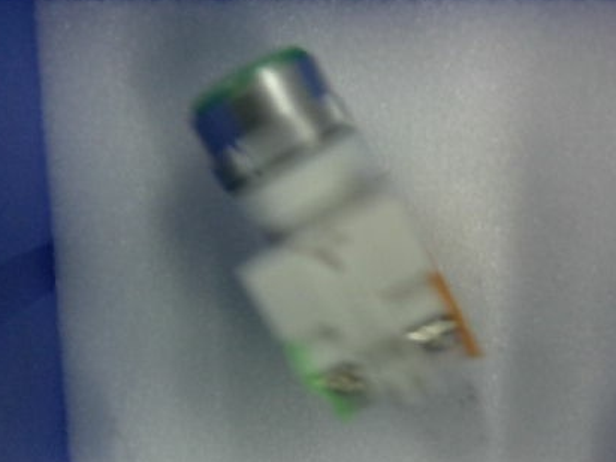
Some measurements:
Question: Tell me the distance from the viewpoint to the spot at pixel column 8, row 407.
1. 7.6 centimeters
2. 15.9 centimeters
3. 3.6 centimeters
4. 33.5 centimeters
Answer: 2

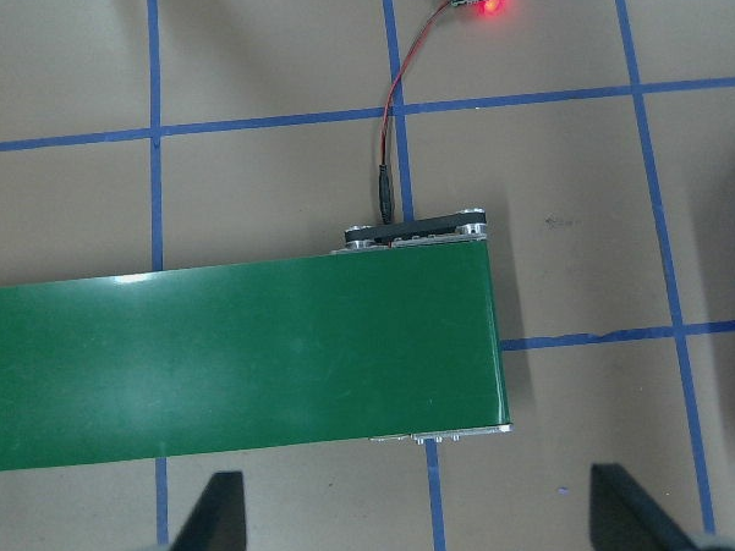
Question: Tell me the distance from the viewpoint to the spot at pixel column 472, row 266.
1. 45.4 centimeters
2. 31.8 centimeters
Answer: 1

